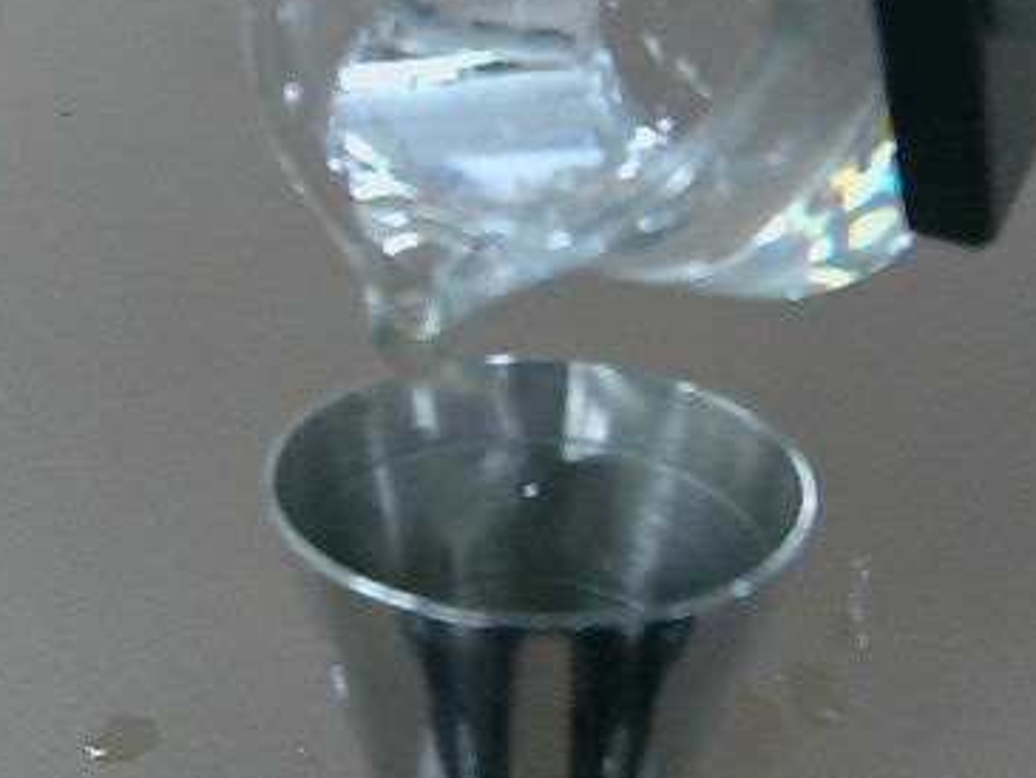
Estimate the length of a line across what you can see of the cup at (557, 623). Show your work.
Real size ≈ 3.5 cm
Edge pixels: (319, 623), (756, 623)
Size in pixels = 756 - 319 = 437 px
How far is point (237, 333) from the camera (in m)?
0.375
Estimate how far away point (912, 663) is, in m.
0.287
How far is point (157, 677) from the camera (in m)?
0.297
